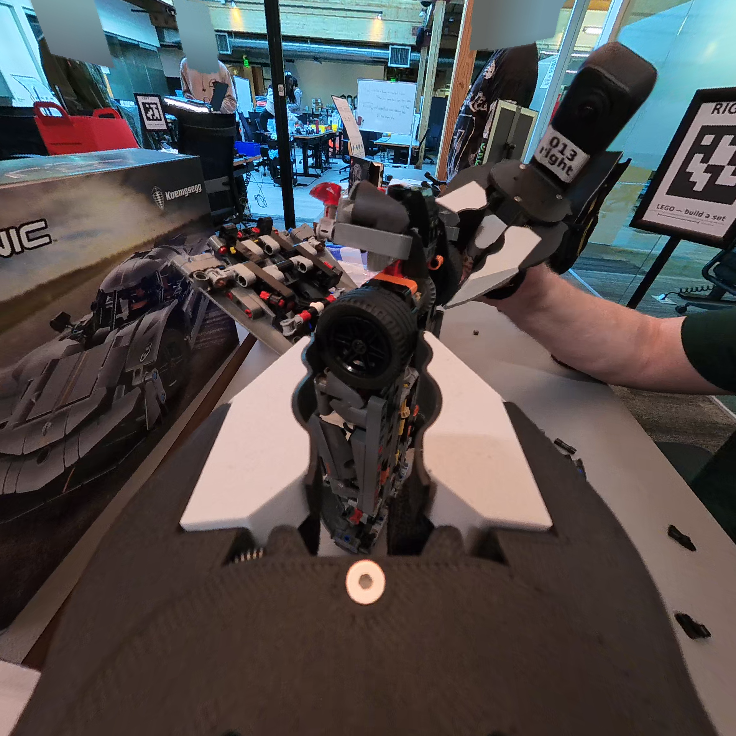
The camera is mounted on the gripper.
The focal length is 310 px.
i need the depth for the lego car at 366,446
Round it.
7 inches.

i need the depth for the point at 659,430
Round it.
61 inches.

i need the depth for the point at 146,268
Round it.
12 inches.

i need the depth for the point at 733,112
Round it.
28 inches.

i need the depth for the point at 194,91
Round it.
109 inches.

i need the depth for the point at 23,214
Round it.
8 inches.

